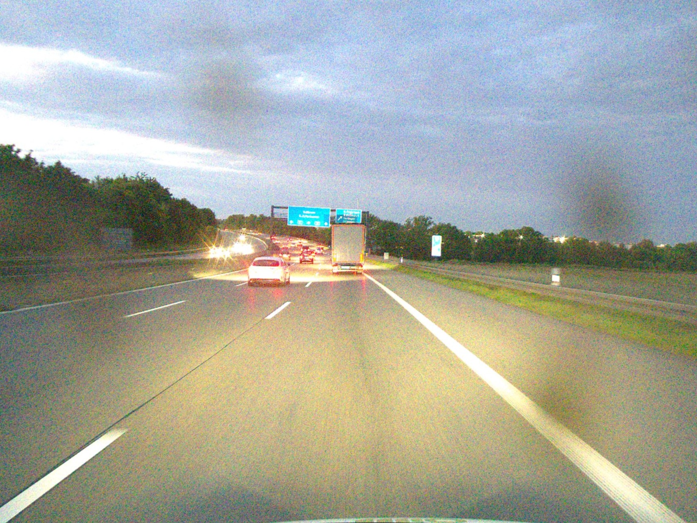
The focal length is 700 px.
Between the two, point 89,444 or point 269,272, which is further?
point 269,272

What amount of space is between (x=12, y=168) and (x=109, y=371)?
79.5 meters

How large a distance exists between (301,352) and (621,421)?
19.1 ft

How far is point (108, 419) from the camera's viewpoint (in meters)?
6.68

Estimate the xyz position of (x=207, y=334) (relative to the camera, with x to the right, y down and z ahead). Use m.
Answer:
(-2.78, 1.37, 13.98)

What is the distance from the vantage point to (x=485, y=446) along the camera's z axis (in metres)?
5.76

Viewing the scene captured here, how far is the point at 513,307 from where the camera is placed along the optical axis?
2198cm

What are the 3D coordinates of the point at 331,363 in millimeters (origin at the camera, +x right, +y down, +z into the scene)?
(-244, 1404, 10166)

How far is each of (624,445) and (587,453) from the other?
40 centimetres

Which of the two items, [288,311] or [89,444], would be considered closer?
[89,444]

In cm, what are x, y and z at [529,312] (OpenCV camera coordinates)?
(519, 140, 2000)

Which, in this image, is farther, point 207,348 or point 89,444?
point 207,348

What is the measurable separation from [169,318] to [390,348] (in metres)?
7.42

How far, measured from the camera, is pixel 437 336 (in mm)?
13762

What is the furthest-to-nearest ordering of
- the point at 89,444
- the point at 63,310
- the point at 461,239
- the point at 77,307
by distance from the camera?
the point at 461,239
the point at 77,307
the point at 63,310
the point at 89,444

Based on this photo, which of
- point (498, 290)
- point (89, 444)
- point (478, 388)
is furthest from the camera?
point (498, 290)

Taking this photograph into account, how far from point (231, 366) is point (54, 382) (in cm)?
227

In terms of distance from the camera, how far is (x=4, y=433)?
6.14 meters

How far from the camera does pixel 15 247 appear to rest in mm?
80084

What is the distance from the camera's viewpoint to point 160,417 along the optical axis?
674 cm

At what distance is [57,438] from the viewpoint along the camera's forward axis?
19.8 feet

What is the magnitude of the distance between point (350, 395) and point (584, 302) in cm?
1302

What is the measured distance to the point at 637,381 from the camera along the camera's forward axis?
8789 millimetres
